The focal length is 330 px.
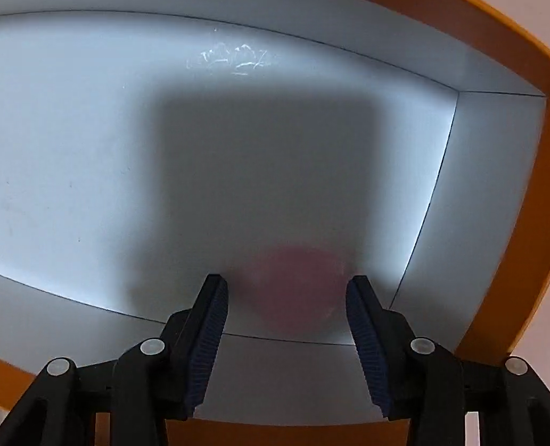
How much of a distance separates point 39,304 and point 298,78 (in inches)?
6.19

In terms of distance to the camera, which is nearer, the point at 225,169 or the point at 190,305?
the point at 225,169

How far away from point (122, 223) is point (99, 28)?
0.254ft

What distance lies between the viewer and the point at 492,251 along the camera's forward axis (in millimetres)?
92

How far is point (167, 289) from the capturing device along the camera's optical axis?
0.136m

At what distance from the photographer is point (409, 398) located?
6.6cm

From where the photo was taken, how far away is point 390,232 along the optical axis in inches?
5.13

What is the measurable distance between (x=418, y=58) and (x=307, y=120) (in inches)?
1.75

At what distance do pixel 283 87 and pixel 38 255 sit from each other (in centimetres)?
13.5

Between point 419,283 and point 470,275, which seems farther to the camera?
point 419,283

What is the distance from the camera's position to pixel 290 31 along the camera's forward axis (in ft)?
0.308

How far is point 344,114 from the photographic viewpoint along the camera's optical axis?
0.110 metres

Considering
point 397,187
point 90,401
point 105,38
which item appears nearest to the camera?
point 90,401

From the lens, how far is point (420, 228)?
131 millimetres

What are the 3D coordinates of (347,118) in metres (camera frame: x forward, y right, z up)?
(0.111, 0.026, 0.037)

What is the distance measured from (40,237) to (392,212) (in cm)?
15.8

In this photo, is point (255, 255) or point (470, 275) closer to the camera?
point (470, 275)

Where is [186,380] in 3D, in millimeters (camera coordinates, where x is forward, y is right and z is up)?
(71, -22, -39)

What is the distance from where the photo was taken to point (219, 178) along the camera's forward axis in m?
0.118

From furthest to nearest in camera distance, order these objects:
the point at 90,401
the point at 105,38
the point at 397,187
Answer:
the point at 397,187
the point at 105,38
the point at 90,401

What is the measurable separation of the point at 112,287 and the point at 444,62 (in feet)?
0.520

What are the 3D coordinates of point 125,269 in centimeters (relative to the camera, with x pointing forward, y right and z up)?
(13.2, -6.5, -2.1)

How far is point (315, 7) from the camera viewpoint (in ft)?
0.230
